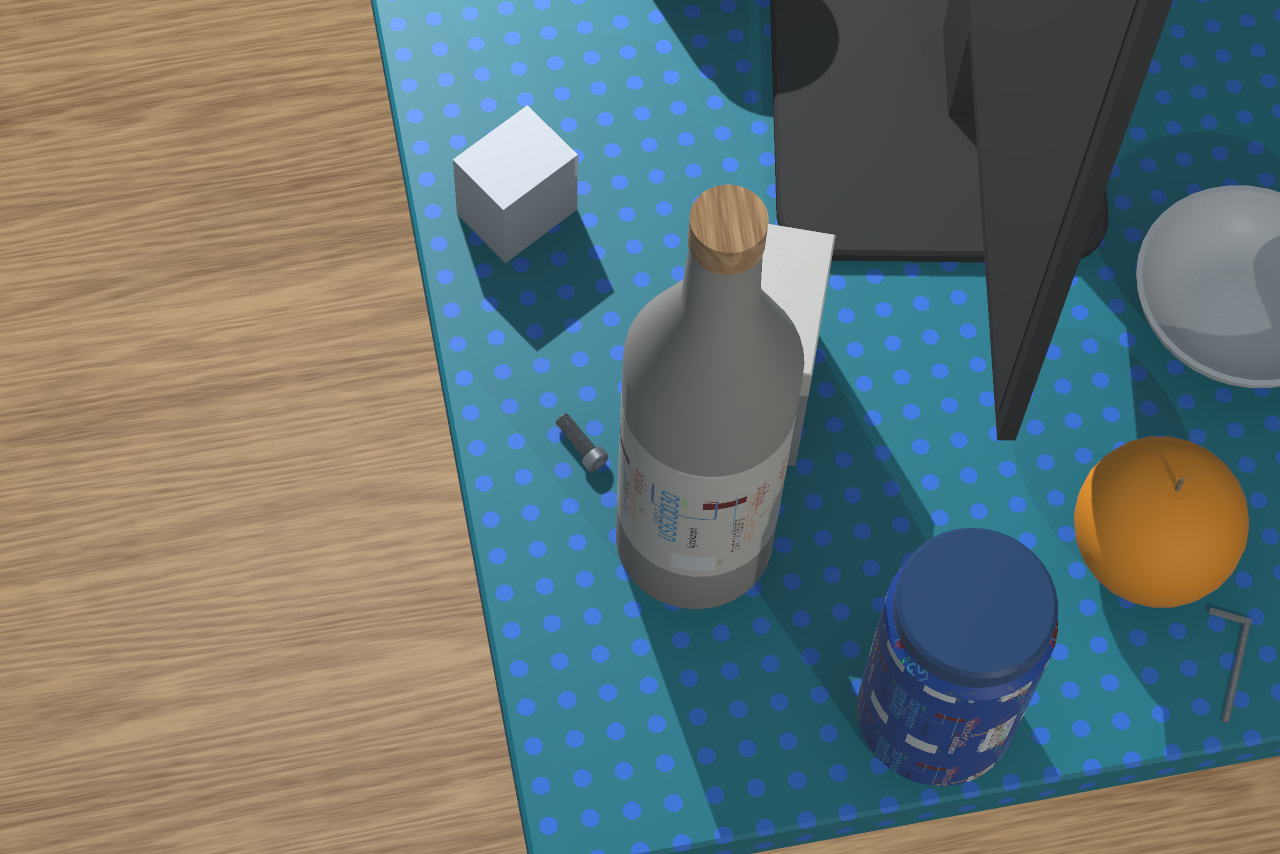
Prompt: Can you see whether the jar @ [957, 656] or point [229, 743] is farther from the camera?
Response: Point [229, 743]

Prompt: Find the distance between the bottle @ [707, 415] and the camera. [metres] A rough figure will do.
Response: About 1.1m

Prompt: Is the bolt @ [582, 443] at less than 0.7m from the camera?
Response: No

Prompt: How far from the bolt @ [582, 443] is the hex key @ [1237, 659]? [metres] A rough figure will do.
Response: About 0.3m

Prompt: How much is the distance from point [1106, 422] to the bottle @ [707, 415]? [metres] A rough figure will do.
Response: About 0.3m

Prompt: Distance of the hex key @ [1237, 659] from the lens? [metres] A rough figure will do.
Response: About 1.2m

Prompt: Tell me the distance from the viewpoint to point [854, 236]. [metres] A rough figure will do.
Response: About 1.3m

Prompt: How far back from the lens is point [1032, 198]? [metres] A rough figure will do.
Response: About 1.0m

